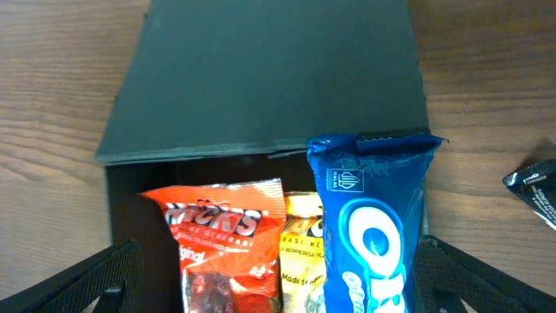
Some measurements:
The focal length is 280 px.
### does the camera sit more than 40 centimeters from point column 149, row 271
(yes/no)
no

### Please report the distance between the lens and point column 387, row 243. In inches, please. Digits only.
5.0

